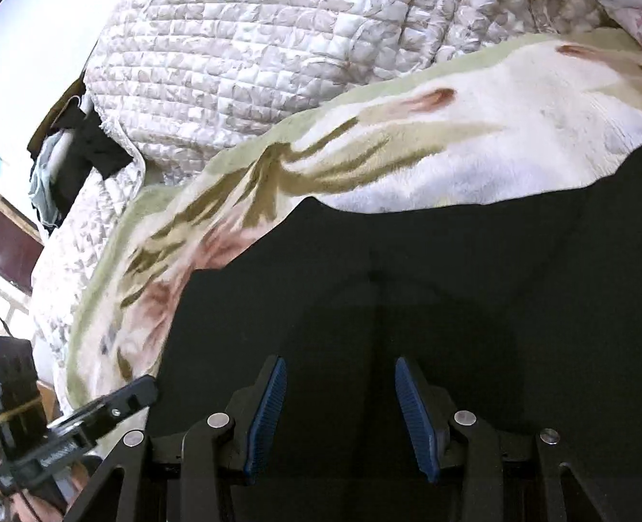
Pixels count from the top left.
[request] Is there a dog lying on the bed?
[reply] No, there is no dog in view.
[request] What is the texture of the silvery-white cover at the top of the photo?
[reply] It is quilted, with stitched lines forming small puffy squares.
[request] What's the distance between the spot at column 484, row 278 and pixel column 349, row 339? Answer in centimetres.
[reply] around 6.7 centimeters
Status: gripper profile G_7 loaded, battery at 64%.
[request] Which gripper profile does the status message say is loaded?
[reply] The loaded gripper profile is G_7.
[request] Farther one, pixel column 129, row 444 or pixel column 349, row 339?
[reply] pixel column 349, row 339
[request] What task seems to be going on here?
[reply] Someone seems to be handling or folding fabric on a bed with grippers.
